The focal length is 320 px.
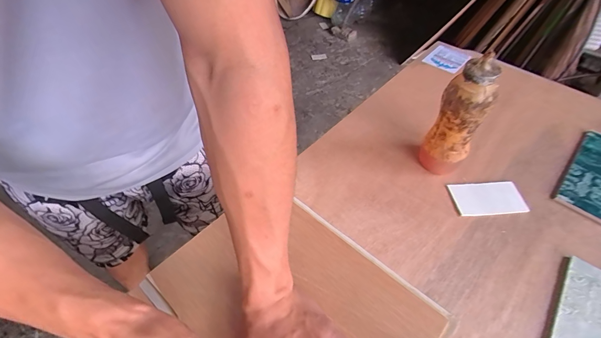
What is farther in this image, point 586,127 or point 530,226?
point 586,127

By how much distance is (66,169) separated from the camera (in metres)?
0.403

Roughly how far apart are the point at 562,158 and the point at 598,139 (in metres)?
0.078

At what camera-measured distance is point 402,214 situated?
1.422 ft

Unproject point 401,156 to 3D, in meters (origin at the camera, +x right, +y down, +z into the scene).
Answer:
(0.161, -0.020, 0.507)

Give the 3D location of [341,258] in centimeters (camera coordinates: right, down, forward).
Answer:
(4.9, 10.7, 38.4)

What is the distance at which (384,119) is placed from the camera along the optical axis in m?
0.558

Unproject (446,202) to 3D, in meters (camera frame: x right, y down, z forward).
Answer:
(0.203, 0.046, 0.447)

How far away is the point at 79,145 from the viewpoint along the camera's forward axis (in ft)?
1.144

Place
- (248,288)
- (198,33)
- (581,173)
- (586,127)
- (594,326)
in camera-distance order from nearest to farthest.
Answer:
(198,33), (248,288), (594,326), (581,173), (586,127)

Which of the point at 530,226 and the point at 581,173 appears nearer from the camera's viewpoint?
the point at 530,226

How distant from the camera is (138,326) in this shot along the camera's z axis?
0.266 meters

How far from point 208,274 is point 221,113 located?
233mm

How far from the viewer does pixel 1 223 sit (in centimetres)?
26.6

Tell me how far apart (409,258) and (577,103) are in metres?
0.465

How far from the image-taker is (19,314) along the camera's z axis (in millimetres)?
249

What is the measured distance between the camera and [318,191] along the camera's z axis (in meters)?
0.453

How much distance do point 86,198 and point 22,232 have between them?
20.6cm

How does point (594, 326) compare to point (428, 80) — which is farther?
point (428, 80)

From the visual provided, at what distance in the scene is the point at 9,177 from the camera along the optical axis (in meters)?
0.409

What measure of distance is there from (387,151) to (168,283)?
1.193 ft

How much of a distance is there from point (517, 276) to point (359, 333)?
0.203 m

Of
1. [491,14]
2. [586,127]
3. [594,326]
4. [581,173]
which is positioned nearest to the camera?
[594,326]
